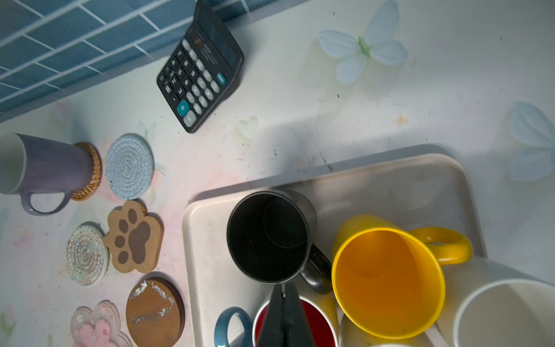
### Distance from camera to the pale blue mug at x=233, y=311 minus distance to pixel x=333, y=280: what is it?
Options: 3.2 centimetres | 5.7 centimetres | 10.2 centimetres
5.7 centimetres

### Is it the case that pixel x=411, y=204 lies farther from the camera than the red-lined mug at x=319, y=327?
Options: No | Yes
Yes

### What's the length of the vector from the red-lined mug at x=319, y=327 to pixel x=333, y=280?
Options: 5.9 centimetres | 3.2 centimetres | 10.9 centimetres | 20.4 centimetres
5.9 centimetres

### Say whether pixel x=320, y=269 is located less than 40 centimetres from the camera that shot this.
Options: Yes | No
Yes

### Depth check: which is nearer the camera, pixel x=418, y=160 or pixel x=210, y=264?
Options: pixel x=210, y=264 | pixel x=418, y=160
pixel x=418, y=160

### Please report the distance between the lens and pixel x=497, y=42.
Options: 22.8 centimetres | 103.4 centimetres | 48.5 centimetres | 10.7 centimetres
22.8 centimetres

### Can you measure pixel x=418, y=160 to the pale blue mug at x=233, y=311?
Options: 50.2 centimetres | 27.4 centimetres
27.4 centimetres

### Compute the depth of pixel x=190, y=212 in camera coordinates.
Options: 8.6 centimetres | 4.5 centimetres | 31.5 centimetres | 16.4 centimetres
31.5 centimetres

